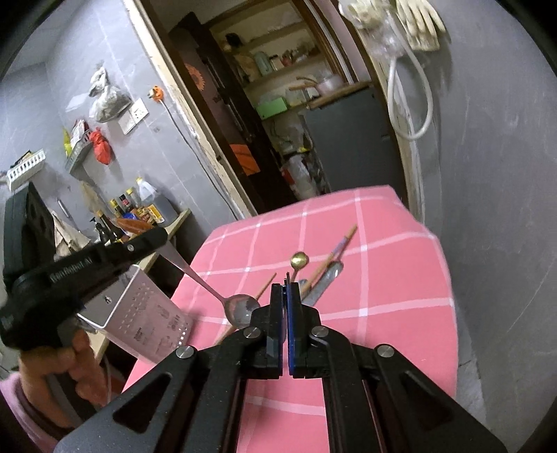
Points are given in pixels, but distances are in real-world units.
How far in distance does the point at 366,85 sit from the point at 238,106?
91.4cm

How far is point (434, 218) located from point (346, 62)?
4.457 feet

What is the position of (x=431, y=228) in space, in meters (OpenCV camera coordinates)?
(0.693, -0.034, 0.804)

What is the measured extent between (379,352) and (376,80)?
33.08 inches

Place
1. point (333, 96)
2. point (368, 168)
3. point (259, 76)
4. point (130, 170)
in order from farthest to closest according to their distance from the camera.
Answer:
point (259, 76), point (368, 168), point (333, 96), point (130, 170)

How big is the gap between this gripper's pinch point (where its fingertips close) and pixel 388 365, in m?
0.081

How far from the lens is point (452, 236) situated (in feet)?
2.254

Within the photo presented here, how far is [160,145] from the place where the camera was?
0.721 metres

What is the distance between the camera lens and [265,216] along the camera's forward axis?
0.466 metres

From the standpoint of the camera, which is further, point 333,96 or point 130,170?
point 333,96

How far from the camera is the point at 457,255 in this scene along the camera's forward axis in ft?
2.169

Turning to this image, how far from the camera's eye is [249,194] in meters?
0.922

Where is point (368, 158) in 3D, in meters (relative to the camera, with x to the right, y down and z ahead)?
(0.469, -0.407, 1.016)

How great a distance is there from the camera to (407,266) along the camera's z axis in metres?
0.219

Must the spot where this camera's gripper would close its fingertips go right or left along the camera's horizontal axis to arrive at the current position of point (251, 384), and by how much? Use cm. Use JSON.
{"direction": "left", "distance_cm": 3.3}

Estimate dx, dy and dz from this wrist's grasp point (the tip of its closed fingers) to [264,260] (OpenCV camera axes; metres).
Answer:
(-0.027, 0.007, 0.240)

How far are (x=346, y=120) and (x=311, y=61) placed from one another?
1060 millimetres

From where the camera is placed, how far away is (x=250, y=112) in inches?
57.77

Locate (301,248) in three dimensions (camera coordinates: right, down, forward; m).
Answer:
(0.035, 0.020, 0.345)

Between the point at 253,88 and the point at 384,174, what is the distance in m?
1.390

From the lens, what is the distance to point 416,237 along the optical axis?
0.792 ft

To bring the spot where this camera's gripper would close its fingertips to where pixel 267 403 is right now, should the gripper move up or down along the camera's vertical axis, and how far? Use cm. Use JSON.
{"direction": "down", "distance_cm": 13.6}

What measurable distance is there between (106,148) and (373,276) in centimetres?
111.2

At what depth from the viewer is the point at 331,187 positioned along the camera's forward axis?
114.4 centimetres

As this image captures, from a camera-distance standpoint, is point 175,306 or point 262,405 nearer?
point 262,405

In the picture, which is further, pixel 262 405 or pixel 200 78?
pixel 200 78

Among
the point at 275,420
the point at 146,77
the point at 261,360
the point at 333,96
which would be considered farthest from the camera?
the point at 333,96
